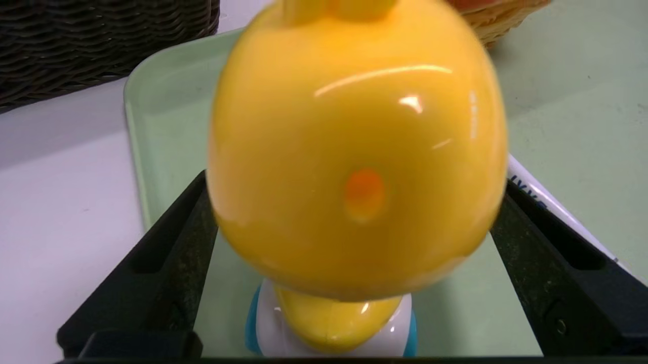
Quick one: depth of point (621,298) (cm)? Answer in a sentence.
Point (621,298) is at a depth of 6.7 centimetres.
How far does point (26,346) lie from the point of view of this shot (cm)? Answer in a sentence.
Looking through the camera, point (26,346) is about 12.8 centimetres away.
Q: distance between point (145,319) and point (492,28) (cm)? Answer in a sentence.
Measured in 3D, the distance from point (145,319) to point (492,28) is 18.6 centimetres.
What's the z-distance of point (492,28) from the camera (cm)? Answer in a sentence.
From the lens, point (492,28) is about 16.2 centimetres away.
